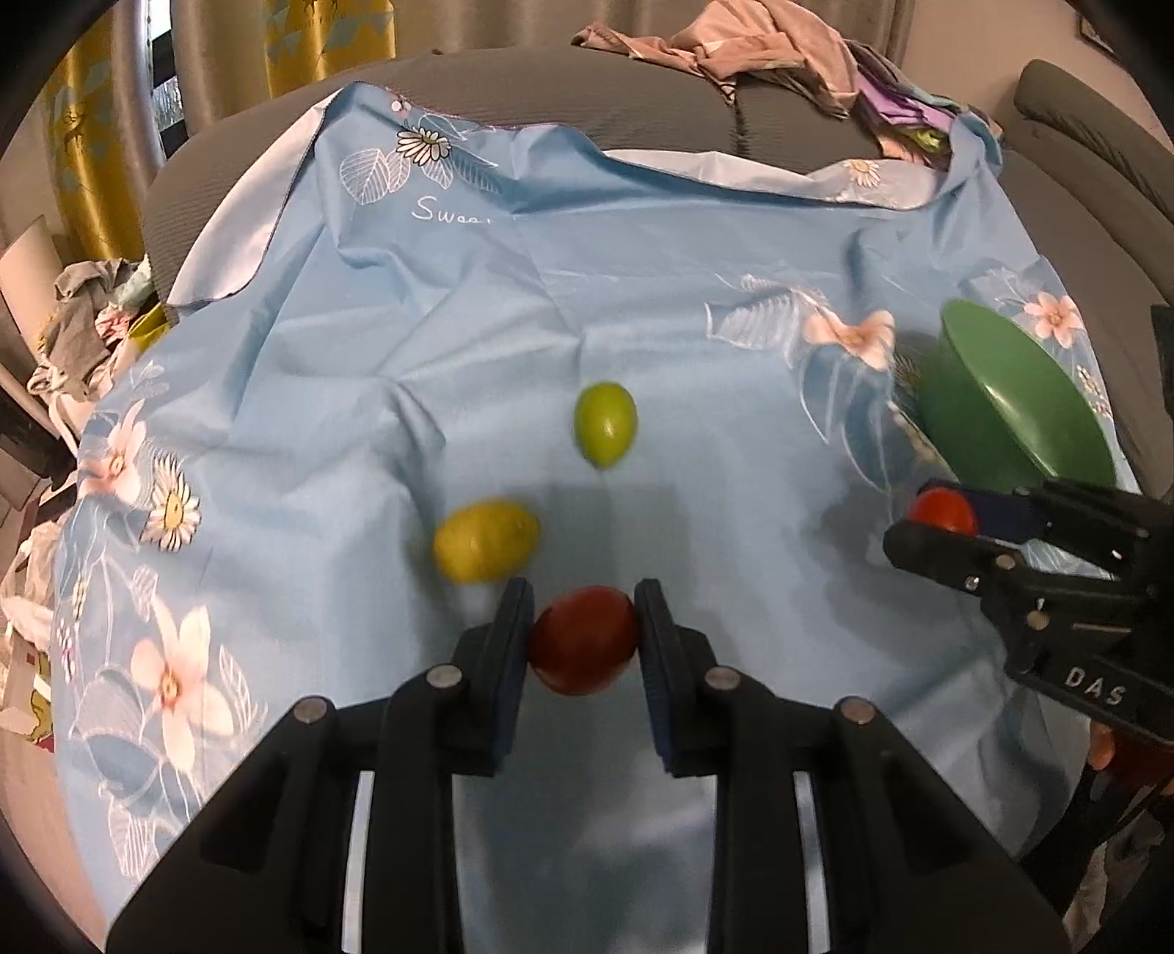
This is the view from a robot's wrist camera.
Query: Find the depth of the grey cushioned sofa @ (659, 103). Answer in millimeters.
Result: About 395 mm.
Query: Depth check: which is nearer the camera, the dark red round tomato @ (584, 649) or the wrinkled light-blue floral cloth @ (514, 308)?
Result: The dark red round tomato is closest.
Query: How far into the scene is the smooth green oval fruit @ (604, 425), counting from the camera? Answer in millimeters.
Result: Looks like 215 mm.
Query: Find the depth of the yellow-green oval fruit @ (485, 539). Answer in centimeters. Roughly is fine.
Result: The camera is 17 cm from the yellow-green oval fruit @ (485, 539).
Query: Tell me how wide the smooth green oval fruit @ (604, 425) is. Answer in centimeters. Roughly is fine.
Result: Close to 3 cm.
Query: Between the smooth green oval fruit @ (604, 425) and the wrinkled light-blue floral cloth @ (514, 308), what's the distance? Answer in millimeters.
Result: Somewhere around 109 mm.
